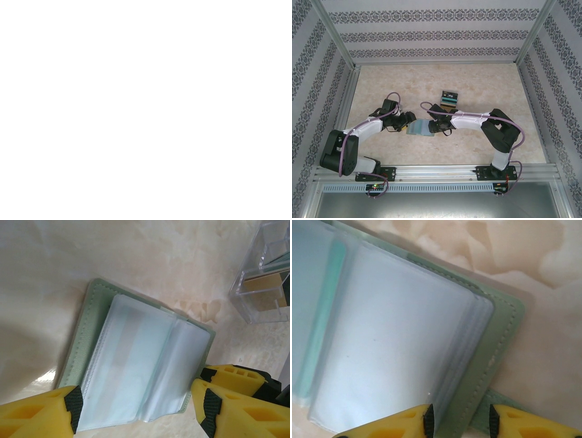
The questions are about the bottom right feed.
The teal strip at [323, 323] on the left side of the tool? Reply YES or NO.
YES.
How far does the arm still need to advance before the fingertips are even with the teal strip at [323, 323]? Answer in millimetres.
Estimated 29 millimetres.
